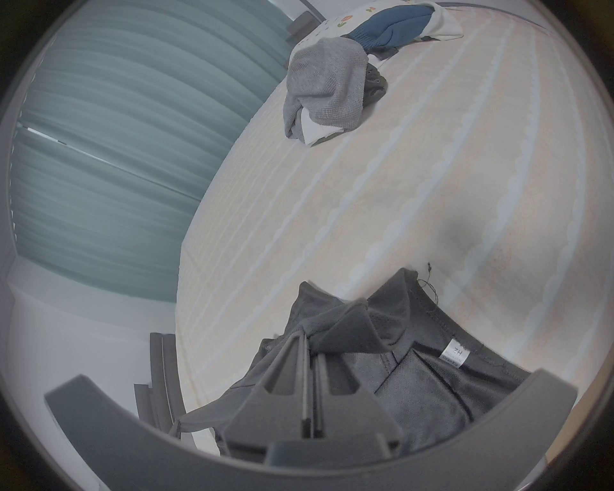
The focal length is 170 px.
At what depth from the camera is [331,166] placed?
247mm

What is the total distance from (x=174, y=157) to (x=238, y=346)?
1.427 meters

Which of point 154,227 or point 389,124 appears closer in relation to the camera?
point 389,124

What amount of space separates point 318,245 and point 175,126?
144.4 cm

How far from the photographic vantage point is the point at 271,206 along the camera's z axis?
0.334 metres

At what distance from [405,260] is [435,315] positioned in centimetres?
5.7

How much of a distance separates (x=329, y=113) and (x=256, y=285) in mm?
312

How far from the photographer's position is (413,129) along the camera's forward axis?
16.5 centimetres

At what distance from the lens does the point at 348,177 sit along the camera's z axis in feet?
0.718

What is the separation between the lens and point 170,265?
156.5 centimetres

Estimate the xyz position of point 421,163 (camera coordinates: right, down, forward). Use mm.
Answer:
(130, -93, 153)

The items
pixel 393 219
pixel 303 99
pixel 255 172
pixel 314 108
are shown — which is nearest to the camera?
pixel 393 219

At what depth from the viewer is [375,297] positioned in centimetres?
14.7

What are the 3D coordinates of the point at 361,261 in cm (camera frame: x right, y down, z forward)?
(6.0, 1.8, 17.5)

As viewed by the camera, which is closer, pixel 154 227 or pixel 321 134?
pixel 321 134

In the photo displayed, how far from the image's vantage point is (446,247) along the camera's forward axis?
12.2cm

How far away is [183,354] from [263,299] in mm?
704

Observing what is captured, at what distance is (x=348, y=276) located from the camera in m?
0.181

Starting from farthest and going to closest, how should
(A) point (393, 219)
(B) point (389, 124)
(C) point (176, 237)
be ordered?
(C) point (176, 237)
(B) point (389, 124)
(A) point (393, 219)

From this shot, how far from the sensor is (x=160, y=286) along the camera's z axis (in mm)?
1666

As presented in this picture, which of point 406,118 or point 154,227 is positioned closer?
point 406,118

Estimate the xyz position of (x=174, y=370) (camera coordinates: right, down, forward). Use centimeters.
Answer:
(-149.2, 140.8, 126.4)

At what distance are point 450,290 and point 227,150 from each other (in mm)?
1516
